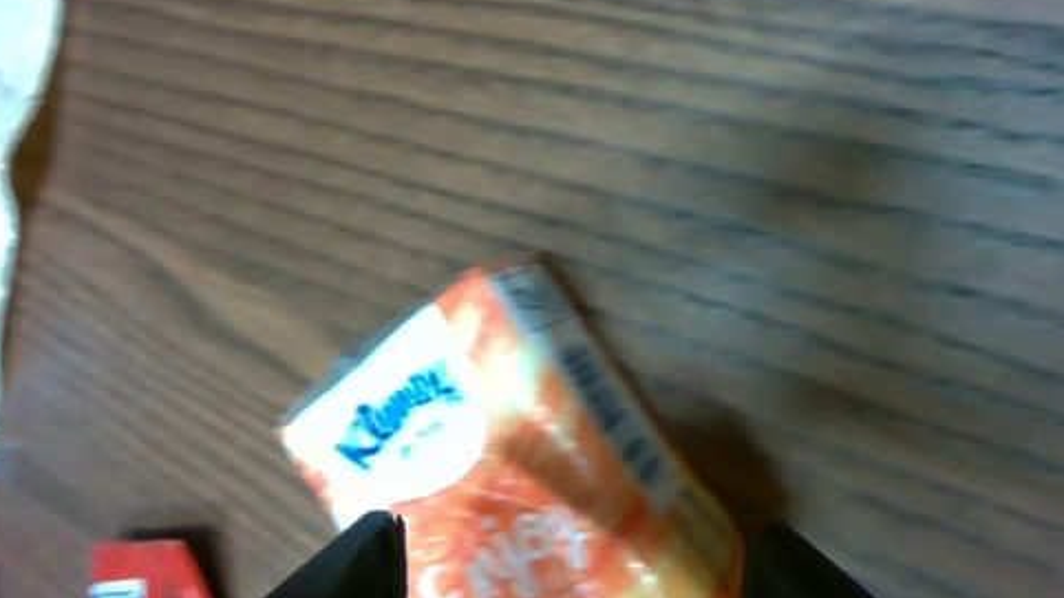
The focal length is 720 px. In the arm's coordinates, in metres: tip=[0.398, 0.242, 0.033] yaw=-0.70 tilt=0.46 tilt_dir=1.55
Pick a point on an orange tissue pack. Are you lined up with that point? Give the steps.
Orange tissue pack: at (511, 473)
Going straight down, the gripper lands at: (608, 513)
Gap right in the image ≈ -0.016 m
Gap up in the image ≈ 0.005 m
Image right, in the arm's axes = (cos(yaw), sin(yaw)) = (cos(-0.70), sin(-0.70)) = (0.765, -0.644)
Image up, in the arm's axes = (-sin(yaw), cos(yaw)) = (0.644, 0.765)
Move = gap right · image right + gap up · image up = -0.016 · (0.765, -0.644) + 0.005 · (0.644, 0.765) = (-0.009, 0.014) m
Target = tip + move = (0.398, 0.242) + (-0.009, 0.014) = (0.389, 0.256) m
Length of the move = √((-0.009)² + 0.014²) = 0.017 m
Lined up (within 0.02 m)? 0.017 < 0.02, so yes
